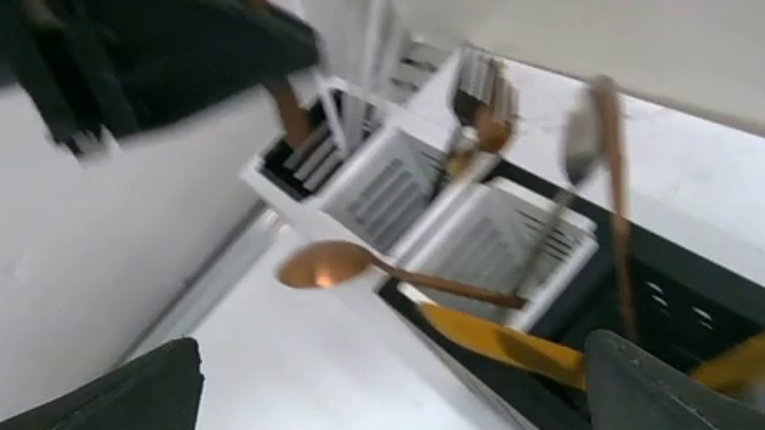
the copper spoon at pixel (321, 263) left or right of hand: left
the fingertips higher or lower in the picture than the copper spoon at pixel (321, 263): lower
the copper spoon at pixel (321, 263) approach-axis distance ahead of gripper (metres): 0.146
